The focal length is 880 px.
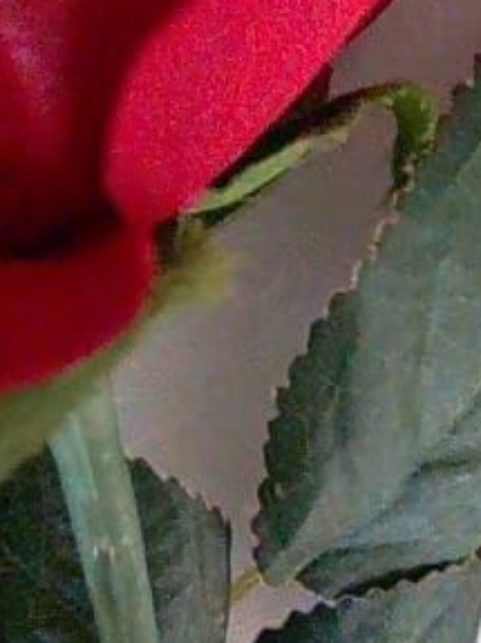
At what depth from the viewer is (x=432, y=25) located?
8.7 cm

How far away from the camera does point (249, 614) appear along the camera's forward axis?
0.103m

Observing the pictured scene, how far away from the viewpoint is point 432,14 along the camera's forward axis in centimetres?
8.7

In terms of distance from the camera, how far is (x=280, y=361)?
0.098m

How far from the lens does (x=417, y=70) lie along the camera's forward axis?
0.289 feet

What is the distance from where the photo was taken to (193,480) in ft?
0.337
